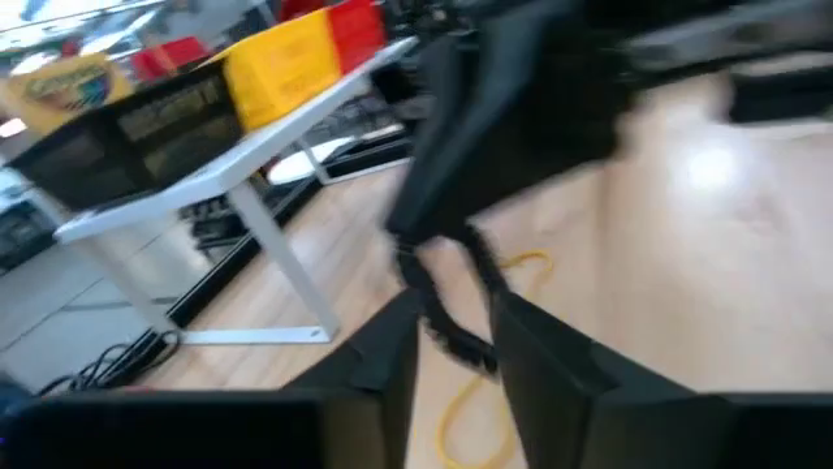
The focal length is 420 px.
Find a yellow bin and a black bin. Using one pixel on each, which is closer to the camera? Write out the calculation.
Yellow bin: pixel (281, 63), depth ≈ 32.2 cm
Black bin: pixel (143, 141), depth ≈ 24.8 cm
Depths: 24.8 < 32.2
Closer to the camera: black bin
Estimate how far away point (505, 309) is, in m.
0.092
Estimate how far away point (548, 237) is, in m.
0.294
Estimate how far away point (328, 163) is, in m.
0.643
